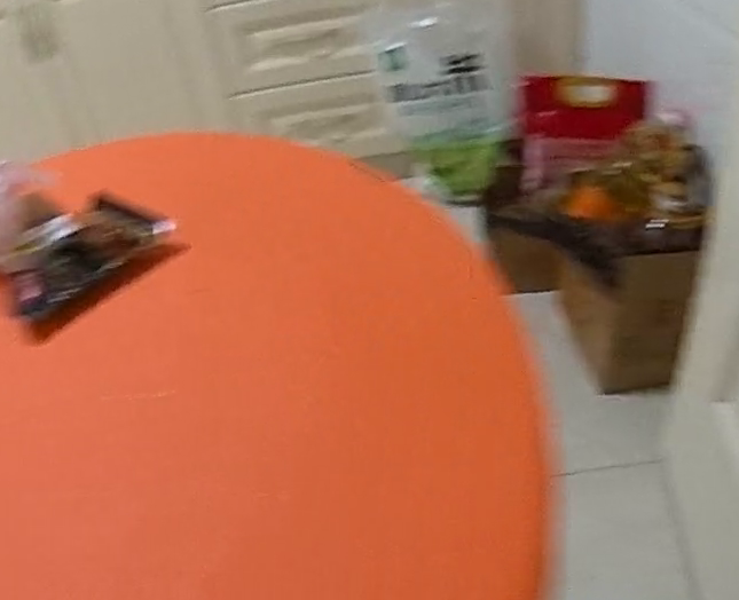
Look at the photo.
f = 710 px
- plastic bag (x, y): [441, 85]
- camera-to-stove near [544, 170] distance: not in this picture
